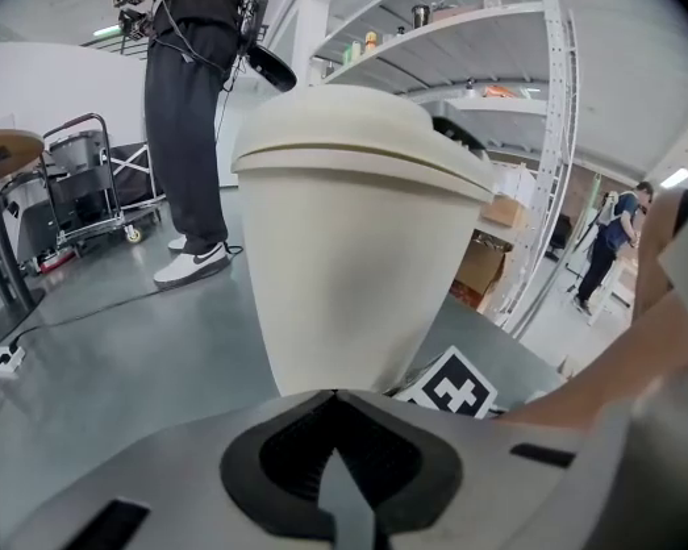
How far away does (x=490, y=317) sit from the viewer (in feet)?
2.100

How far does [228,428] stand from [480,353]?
61.5cm

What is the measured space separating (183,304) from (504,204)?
3.438 feet

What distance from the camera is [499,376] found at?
39.9cm

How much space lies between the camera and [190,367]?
1.042 feet

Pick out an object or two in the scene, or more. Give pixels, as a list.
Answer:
- bin [355, 228]
- cart [94, 190]

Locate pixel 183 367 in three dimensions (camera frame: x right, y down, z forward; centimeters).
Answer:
(-33.3, 18.9, 31.4)

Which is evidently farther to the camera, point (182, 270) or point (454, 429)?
point (182, 270)

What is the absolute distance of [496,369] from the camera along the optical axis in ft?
1.390

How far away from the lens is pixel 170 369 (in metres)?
0.302

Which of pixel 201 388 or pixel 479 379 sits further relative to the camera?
pixel 201 388

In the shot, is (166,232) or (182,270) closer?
(182,270)

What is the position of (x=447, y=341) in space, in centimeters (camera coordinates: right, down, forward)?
(29.2, 18.1, 50.5)

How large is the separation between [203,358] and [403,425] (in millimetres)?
445

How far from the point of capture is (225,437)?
49 mm

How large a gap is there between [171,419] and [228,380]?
0.127 meters

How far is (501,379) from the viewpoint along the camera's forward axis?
393 mm

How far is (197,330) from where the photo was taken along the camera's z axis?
407mm
